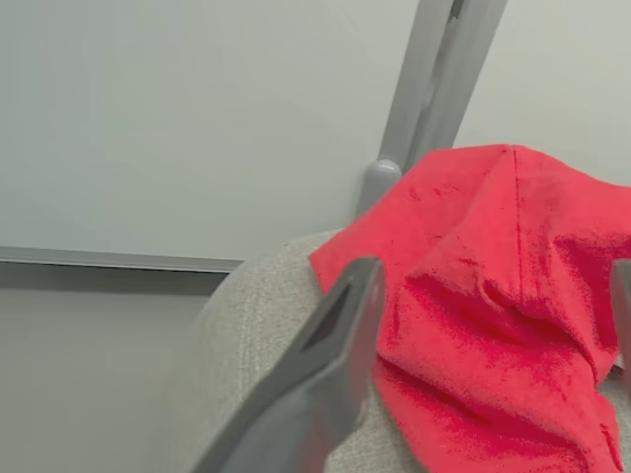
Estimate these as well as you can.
Prompt: what depth is point (205, 264) at
Response: 70.3cm, roughly.

Prompt: Need depth of point (461, 12) from the camera.
Response: It's 52.4cm away.

Prompt: Guess how far point (242, 141) is from the lens.
Response: 60.1cm or so.

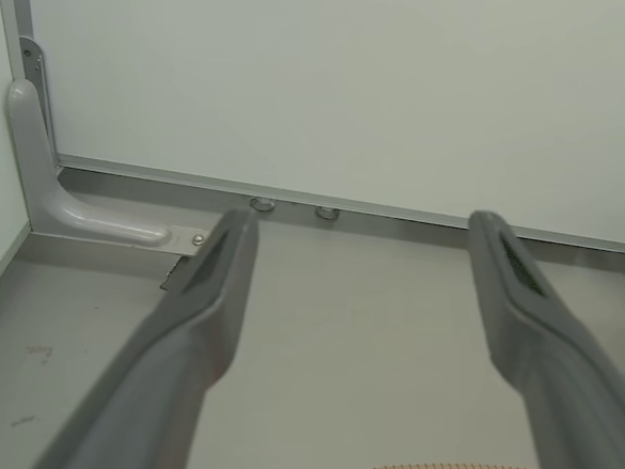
Prompt: what depth is point (511, 457) at
Response: 59.0cm, roughly.

Prompt: Need depth of point (114, 409) from the camera.
Response: It's 6.8cm away.

Prompt: Guess how far point (457, 437) is from the lens.
Response: 60.0cm or so.

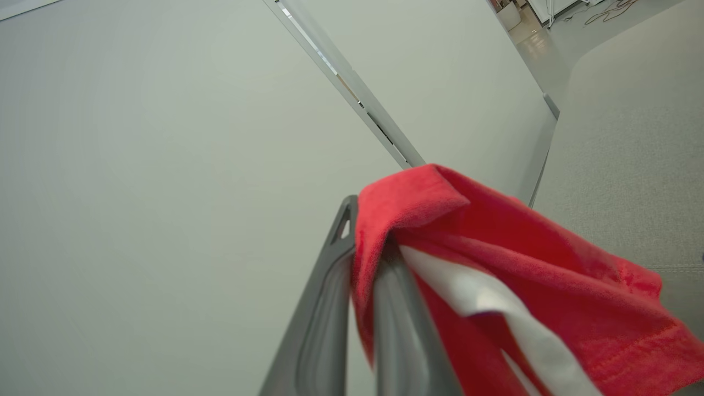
Prompt: what depth is point (150, 130) at
Response: 42.6cm, roughly.

Prompt: Need depth of point (580, 40) from the camera.
Response: It's 226.3cm away.

Prompt: Guess how far point (132, 285) is from the lens.
Response: 37.9cm or so.

